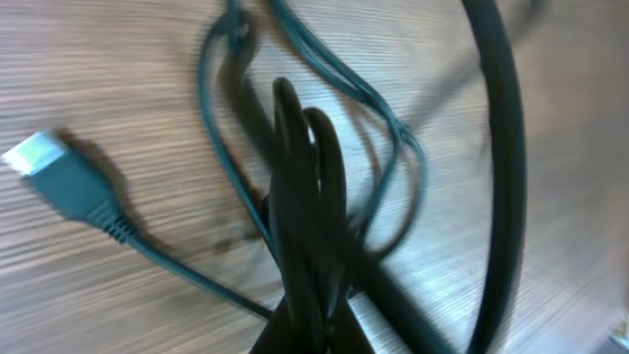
- So is the point at (365,93) further from the camera than 0.3 meters, would you say?
A: Yes
B: No
- B
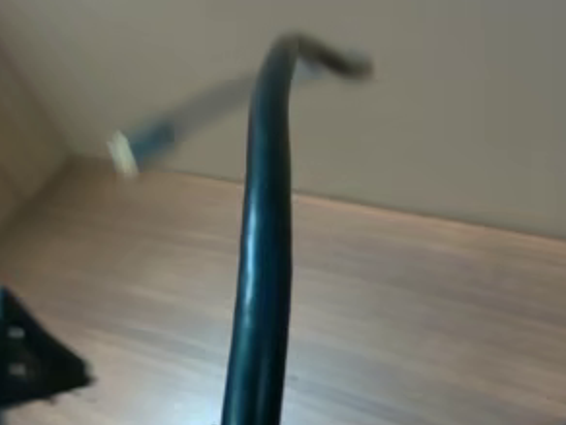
- So is the point at (340,200) further from the camera than 1 meter, would you say?
A: Yes
B: No
- B
